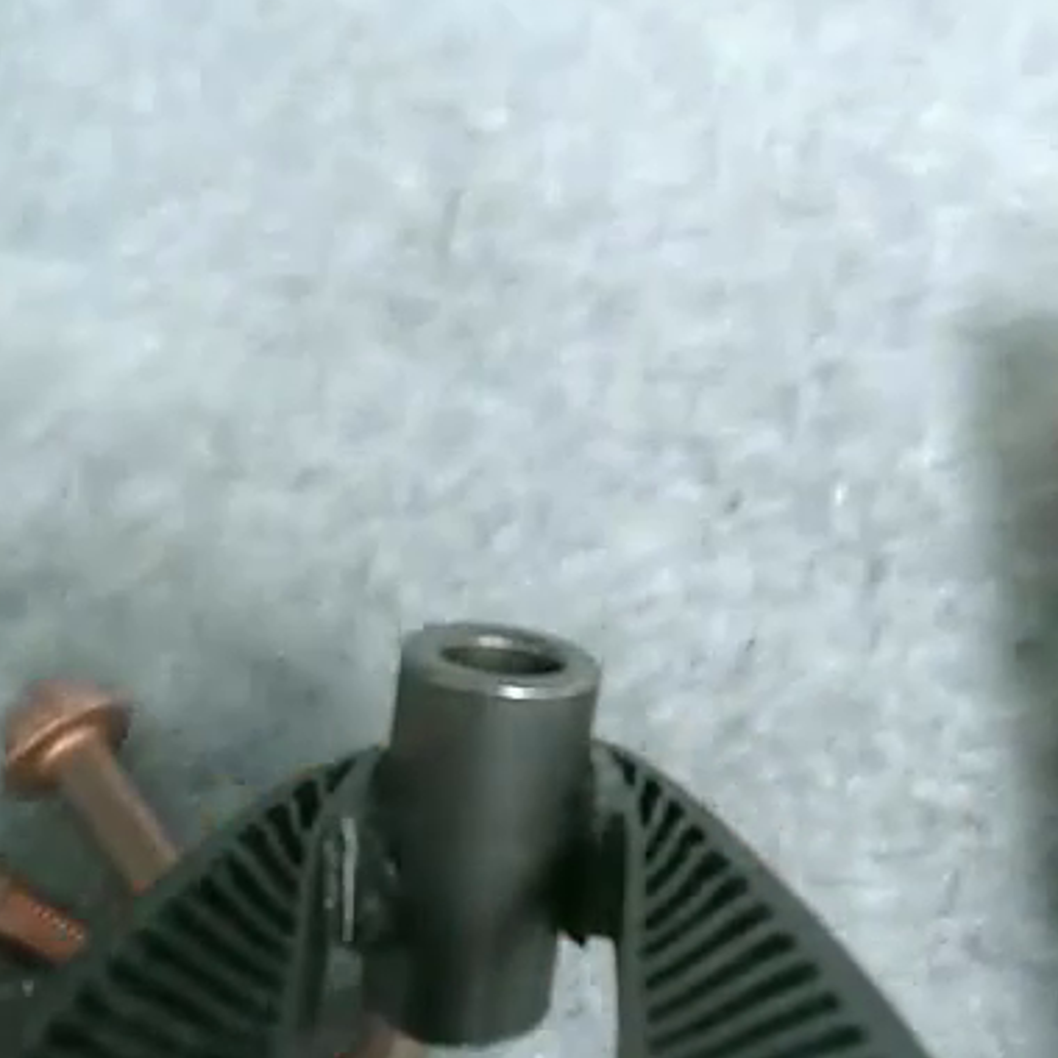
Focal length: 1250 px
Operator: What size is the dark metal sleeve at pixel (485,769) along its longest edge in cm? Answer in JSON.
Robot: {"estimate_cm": 4.0}
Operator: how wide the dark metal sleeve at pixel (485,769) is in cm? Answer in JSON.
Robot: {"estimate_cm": 1.9}
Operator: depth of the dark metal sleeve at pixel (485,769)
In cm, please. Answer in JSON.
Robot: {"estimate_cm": 11.2}
